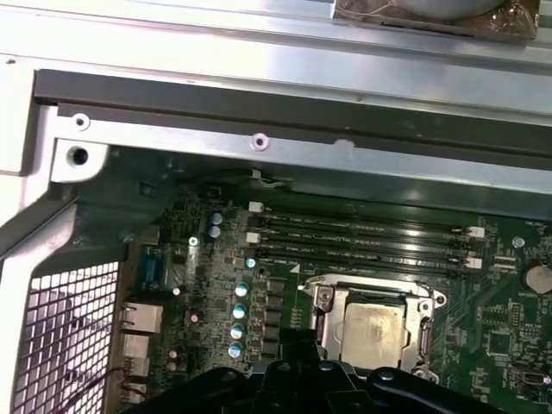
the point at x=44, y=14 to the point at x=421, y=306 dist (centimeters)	36.1
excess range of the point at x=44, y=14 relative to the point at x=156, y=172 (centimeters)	10.3
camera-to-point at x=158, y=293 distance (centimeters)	23.1
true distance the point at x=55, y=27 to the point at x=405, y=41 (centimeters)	27.9
